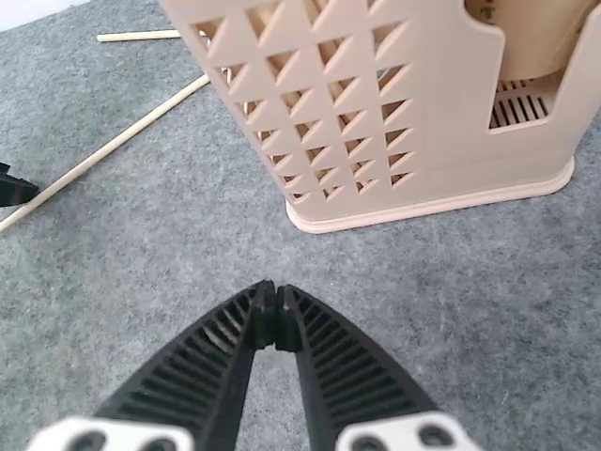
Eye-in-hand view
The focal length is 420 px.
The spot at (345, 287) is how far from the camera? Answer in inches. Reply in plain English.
The camera's distance to the spot at (345, 287) comes out to 8.2 inches.
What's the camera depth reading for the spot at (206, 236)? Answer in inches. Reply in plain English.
The z-distance from the camera to the spot at (206, 236) is 9.6 inches.
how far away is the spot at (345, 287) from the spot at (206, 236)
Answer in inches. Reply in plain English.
The segment joining the spot at (206, 236) and the spot at (345, 287) has a length of 3.5 inches.
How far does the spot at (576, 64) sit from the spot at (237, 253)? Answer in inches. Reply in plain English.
The distance separating the spot at (237, 253) and the spot at (576, 64) is roughly 6.8 inches.
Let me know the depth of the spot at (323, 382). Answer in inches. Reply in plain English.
The image puts the spot at (323, 382) at a depth of 3.6 inches.
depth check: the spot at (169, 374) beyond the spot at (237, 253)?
No.
